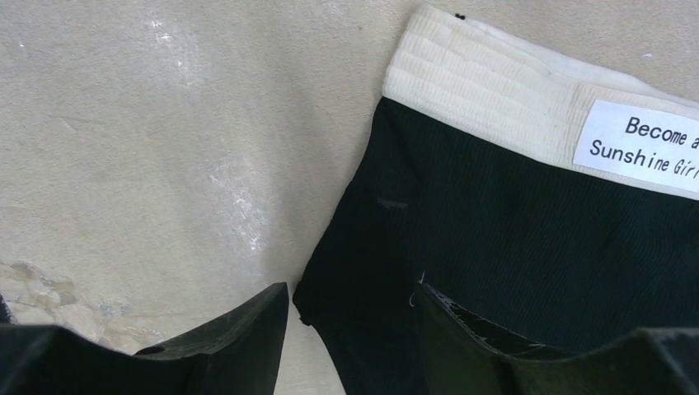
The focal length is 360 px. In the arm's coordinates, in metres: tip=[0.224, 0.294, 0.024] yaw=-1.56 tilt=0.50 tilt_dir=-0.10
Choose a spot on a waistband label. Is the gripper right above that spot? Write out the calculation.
Waistband label: pixel (639, 141)
Going straight down, the gripper lands at: (348, 274)
Offset right in the image ~ 0.120 m
Offset up in the image ~ 0.060 m
Image right, in the arm's axes = (cos(yaw), sin(yaw)) = (cos(-1.56), sin(-1.56)) = (0.011, -1.000)
Image up, in the arm's axes = (-sin(yaw), cos(yaw)) = (1.000, 0.011)
Move = offset right * image right + offset up * image up = 0.120 * (0.011, -1.000) + 0.060 * (1.000, 0.011) = (0.061, -0.119) m
Goal = tip + move = (0.224, 0.294) + (0.061, -0.119) = (0.285, 0.175) m
Distance to move = sqrt(0.061**2 + (-0.119)**2) = 0.134 m
Lined up (within 0.02 m)? 0.134 >= 0.02, so no
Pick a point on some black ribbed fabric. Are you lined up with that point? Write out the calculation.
Black ribbed fabric: pixel (556, 248)
Going straight down, the gripper lands at: (348, 274)
Offset right in the image ~ 0.095 m
Offset up in the image ~ 0.011 m
Image right, in the arm's axes = (cos(yaw), sin(yaw)) = (cos(-1.56), sin(-1.56)) = (0.011, -1.000)
Image up, in the arm's axes = (-sin(yaw), cos(yaw)) = (1.000, 0.011)
Move = offset right * image right + offset up * image up = 0.095 * (0.011, -1.000) + 0.011 * (1.000, 0.011) = (0.012, -0.095) m
Goal = tip + move = (0.224, 0.294) + (0.012, -0.095) = (0.236, 0.199) m
Distance to move = sqrt(0.012**2 + (-0.095)**2) = 0.096 m
Lined up (within 0.02 m)? 0.096 >= 0.02, so no
